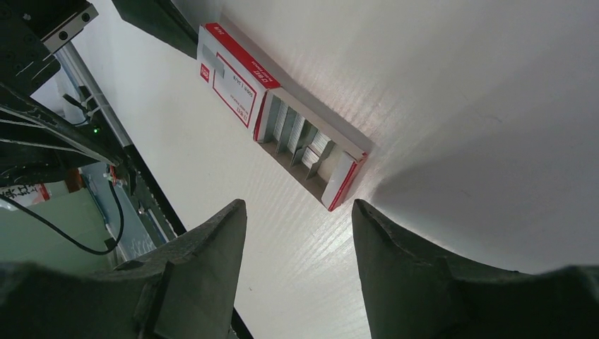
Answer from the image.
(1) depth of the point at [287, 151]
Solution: about 18.1 centimetres
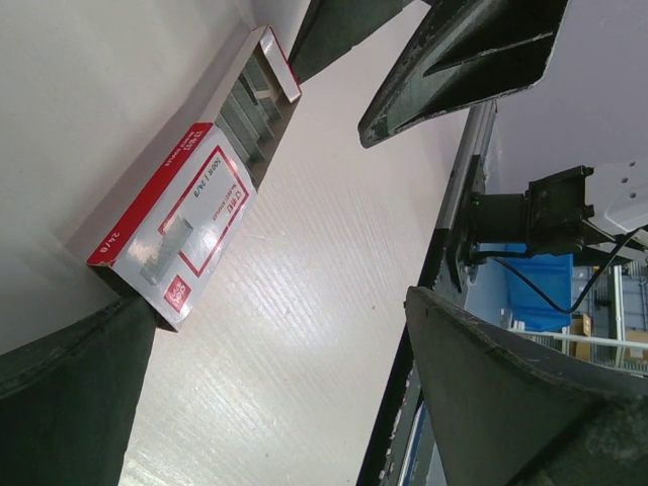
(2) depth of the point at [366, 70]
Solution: about 31.1 centimetres
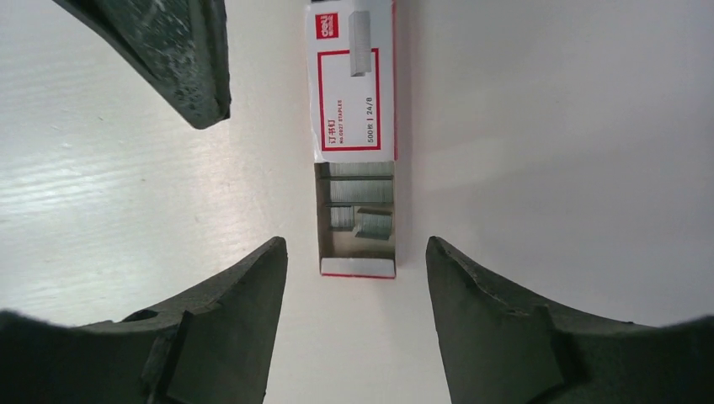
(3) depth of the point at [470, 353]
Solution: about 9.2 centimetres
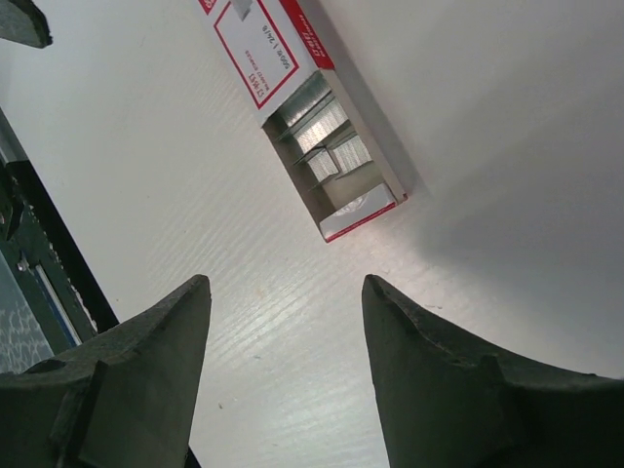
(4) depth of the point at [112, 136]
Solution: about 26.2 centimetres
